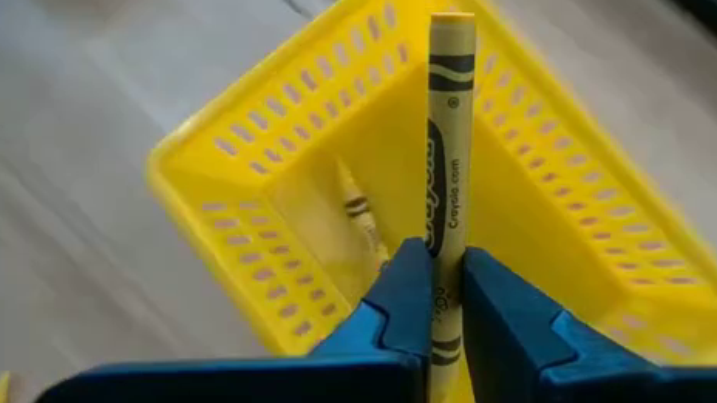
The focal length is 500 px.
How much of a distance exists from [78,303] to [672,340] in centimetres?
22.0

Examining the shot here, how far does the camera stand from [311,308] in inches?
6.79

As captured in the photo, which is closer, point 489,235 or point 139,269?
point 489,235

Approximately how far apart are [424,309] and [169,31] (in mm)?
194

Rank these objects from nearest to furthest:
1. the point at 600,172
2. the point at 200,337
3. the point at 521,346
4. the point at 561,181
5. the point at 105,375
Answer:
1. the point at 105,375
2. the point at 521,346
3. the point at 600,172
4. the point at 561,181
5. the point at 200,337

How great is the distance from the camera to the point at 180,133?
155 millimetres

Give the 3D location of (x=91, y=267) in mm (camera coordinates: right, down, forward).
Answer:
(-108, 27, 216)

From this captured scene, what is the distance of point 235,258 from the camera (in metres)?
0.155

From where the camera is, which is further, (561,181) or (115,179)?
(115,179)

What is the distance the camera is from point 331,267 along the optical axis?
0.658 feet

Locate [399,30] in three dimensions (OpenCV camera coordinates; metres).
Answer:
(0.015, -0.060, 0.173)

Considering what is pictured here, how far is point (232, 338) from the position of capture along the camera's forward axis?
0.676 feet

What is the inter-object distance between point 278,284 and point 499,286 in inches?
3.84

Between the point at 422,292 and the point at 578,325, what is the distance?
0.077 feet

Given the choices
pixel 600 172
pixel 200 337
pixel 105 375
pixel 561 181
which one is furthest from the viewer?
pixel 200 337

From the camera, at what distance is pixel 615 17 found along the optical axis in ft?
0.642

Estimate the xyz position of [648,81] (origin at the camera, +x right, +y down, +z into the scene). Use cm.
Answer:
(11.9, -4.9, 19.2)

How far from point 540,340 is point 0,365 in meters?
0.231

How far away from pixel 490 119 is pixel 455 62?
0.107m

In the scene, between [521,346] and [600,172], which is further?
[600,172]

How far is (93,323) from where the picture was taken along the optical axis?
214mm

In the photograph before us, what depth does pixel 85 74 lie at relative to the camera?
22.4 cm

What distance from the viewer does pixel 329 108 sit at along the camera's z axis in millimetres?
190
